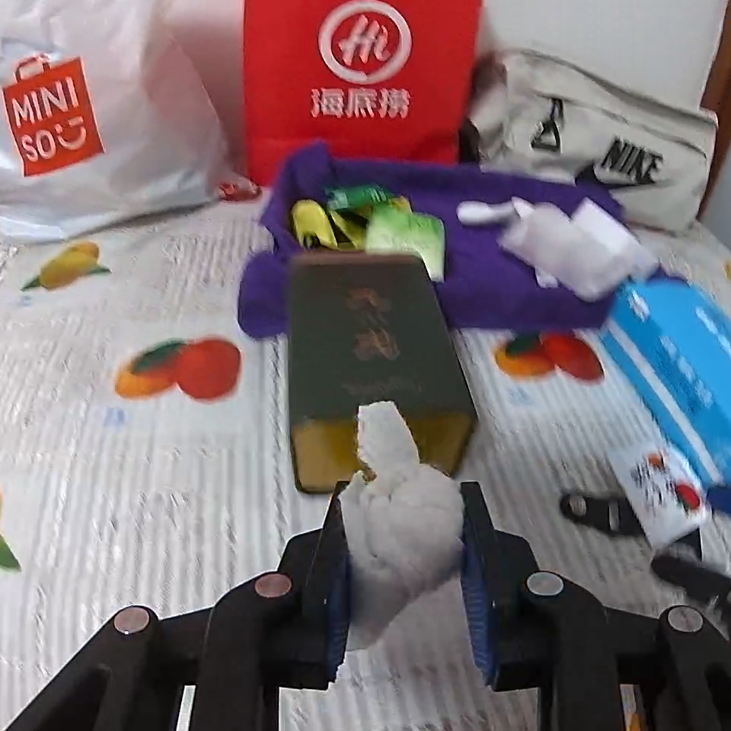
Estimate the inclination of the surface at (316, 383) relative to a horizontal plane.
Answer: 7°
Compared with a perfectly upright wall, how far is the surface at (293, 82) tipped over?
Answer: 1°
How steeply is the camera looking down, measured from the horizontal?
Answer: 46°
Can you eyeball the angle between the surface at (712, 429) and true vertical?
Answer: 2°
